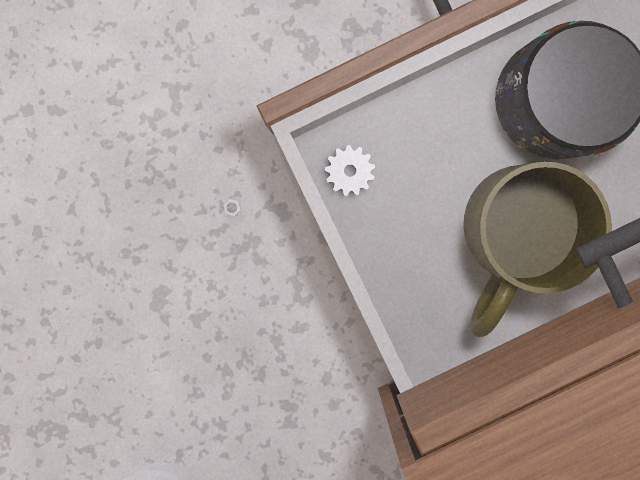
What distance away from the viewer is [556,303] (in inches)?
39.00

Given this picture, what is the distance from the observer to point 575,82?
866 millimetres

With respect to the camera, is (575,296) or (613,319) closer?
(613,319)

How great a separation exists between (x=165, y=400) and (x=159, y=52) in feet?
0.72

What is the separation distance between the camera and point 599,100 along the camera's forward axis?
34.11 inches

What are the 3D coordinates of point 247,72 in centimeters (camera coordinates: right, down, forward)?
(-4.5, -10.5, 99.6)

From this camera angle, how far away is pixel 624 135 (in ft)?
2.85

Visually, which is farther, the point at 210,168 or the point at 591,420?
the point at 210,168

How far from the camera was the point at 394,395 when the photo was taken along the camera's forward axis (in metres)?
0.99

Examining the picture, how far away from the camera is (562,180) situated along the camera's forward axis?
960mm

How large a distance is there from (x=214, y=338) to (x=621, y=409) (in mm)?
354

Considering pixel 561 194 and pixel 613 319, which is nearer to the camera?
pixel 613 319

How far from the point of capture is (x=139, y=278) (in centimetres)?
100.0

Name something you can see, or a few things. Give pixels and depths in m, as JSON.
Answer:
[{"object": "mug", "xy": [531, 233], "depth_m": 0.985}, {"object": "jar", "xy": [571, 91], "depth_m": 0.866}]

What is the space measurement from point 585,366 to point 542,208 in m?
0.28

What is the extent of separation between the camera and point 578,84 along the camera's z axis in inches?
34.10

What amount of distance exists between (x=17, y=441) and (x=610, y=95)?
0.43 m

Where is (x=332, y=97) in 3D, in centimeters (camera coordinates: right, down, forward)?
(0.7, -7.9, 88.1)
